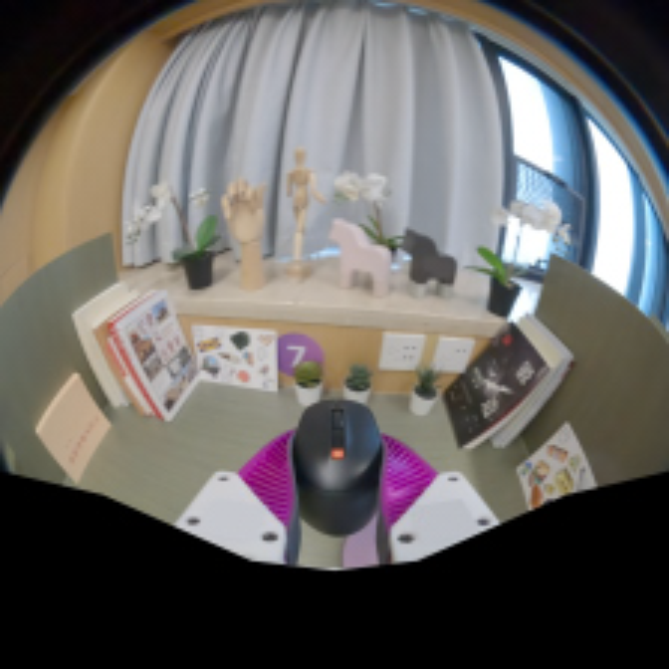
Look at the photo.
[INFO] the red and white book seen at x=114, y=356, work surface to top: 177 millimetres
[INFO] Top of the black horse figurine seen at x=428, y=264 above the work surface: 355 millimetres
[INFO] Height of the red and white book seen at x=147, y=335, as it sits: 237 millimetres
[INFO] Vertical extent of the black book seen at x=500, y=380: 210 millimetres
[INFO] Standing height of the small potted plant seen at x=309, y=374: 93 millimetres
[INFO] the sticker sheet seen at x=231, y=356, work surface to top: 131 millimetres
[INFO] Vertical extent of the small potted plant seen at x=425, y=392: 105 millimetres
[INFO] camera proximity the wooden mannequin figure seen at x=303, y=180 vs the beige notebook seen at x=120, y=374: the beige notebook
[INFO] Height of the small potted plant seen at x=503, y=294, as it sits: 345 millimetres
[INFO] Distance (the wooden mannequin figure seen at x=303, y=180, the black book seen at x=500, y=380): 621 millimetres
